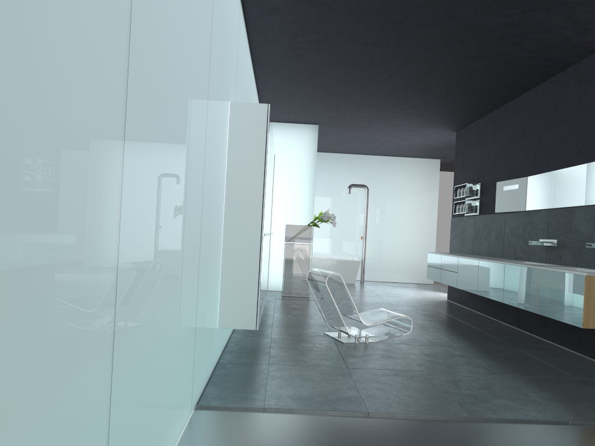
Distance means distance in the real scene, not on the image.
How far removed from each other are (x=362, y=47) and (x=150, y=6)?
5069mm

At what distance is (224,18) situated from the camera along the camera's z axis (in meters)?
4.32

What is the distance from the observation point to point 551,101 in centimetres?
749

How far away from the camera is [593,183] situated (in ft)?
20.6

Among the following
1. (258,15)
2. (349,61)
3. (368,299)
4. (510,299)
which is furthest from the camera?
(368,299)

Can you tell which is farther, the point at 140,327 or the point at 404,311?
the point at 404,311

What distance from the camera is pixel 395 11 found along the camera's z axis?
558cm

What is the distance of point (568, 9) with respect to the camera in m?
5.32

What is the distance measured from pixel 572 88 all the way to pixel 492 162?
2.62 meters

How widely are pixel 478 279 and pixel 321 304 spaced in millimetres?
2751

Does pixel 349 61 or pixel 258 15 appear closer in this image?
pixel 258 15

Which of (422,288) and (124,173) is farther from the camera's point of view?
(422,288)

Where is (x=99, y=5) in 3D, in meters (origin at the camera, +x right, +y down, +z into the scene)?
(-0.59, -0.68, 1.53)

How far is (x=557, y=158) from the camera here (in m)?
7.23

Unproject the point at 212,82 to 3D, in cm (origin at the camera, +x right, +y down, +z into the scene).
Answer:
(-63, -114, 386)

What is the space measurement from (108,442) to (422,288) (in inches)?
510

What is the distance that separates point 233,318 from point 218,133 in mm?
1812

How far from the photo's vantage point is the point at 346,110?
1014 centimetres

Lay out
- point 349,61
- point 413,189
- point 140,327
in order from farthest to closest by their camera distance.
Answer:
1. point 413,189
2. point 349,61
3. point 140,327

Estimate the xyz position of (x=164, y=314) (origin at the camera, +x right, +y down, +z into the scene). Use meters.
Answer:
(-0.68, 0.41, 2.63)

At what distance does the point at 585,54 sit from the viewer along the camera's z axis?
6545 millimetres

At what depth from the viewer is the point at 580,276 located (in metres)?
5.24

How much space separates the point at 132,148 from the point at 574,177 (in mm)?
6384
